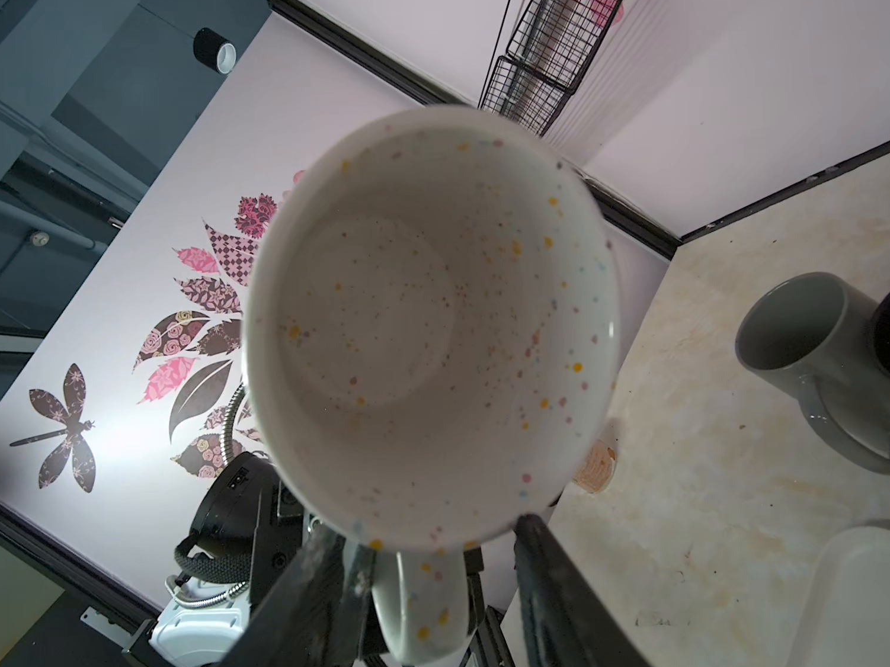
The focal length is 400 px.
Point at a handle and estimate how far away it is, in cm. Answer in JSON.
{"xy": [423, 600], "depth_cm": 10.0}
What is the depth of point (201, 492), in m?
0.717
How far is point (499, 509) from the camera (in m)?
0.087
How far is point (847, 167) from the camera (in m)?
0.491
